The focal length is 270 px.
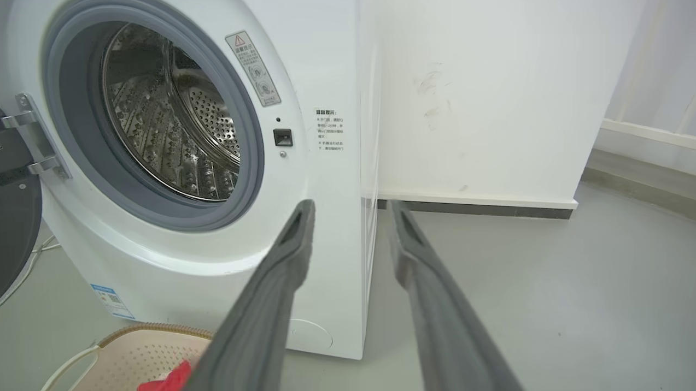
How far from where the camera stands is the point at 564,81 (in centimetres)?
74.6

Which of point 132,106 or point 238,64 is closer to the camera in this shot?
point 238,64

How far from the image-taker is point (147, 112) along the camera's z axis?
0.661 meters

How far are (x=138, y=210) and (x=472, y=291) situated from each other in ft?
2.544

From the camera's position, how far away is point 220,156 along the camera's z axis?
2.527 feet

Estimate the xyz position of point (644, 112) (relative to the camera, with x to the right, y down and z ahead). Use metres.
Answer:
(1.293, -0.363, 1.108)

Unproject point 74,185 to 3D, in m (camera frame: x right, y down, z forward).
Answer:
(-0.481, -0.018, 0.452)

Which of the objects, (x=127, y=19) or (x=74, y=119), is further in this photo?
(x=74, y=119)

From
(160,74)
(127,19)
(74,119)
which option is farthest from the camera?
(160,74)

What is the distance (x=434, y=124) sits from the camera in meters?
0.878

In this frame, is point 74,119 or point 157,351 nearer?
point 74,119

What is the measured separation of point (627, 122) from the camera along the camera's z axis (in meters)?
1.162

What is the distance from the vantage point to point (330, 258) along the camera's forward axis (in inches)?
16.04

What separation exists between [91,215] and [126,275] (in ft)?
0.449

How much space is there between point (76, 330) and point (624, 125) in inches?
83.63

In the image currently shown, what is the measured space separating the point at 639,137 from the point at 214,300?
1785 mm

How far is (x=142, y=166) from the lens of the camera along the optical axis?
517 mm

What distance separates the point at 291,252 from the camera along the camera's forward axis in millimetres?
91

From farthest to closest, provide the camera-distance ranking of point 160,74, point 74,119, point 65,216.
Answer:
point 160,74
point 65,216
point 74,119

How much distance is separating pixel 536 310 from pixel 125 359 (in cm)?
89.7

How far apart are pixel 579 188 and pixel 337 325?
122.4 centimetres

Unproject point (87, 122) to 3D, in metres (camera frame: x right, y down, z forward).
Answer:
(-0.430, -0.121, 0.424)

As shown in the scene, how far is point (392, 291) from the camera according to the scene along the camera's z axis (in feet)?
2.382
